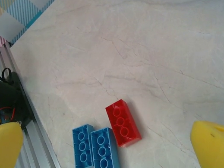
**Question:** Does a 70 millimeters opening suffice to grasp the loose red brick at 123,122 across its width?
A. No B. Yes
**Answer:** B

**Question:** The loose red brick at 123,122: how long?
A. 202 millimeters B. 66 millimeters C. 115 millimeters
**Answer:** B

